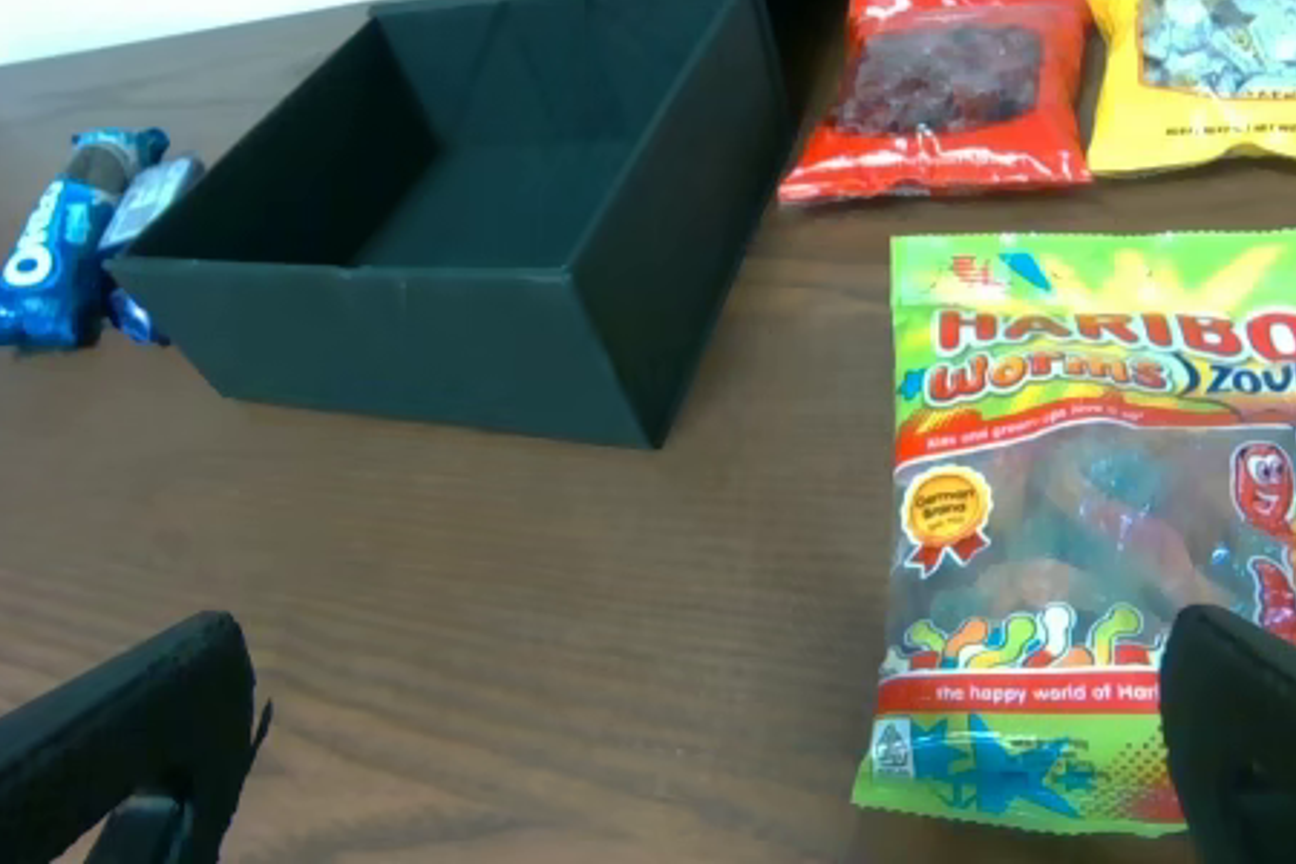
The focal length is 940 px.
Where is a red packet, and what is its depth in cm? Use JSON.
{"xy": [951, 119], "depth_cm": 34.6}
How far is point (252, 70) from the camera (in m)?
0.668
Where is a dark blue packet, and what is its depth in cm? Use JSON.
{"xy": [44, 300], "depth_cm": 44.4}
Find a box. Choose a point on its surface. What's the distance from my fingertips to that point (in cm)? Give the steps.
Where the fingertips would meet: at (689, 684), depth ~ 9.5 cm
Box: at (318, 286), depth ~ 28.5 cm
Ahead = object depth - fingertip depth = 28.5 - 9.5 = 19.0 cm
Right of the fingertips ~ -11.4 cm
Down from the fingertips ~ -5.2 cm
Straight-line distance = sqrt(ahead**2 + right**2 + down**2) = sqrt(19.0**2 + (-11.4)**2 + (-5.2)**2) = 22.8 cm
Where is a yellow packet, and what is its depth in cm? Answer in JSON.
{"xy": [1260, 67], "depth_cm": 32.3}
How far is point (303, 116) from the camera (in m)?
0.387
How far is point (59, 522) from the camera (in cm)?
36.5
